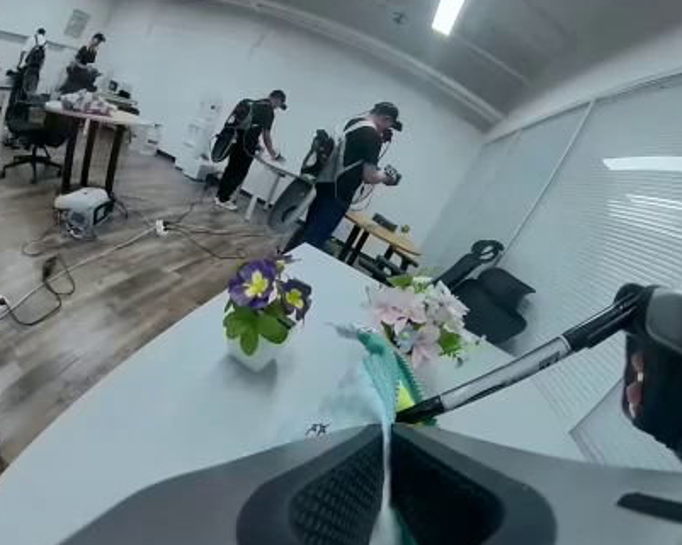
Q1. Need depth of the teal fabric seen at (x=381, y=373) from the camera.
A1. about 13 cm

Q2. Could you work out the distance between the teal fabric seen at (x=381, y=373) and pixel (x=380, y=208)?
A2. about 352 cm

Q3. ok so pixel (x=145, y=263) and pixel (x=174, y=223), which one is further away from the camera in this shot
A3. pixel (x=174, y=223)

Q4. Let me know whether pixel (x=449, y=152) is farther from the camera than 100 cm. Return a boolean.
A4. true

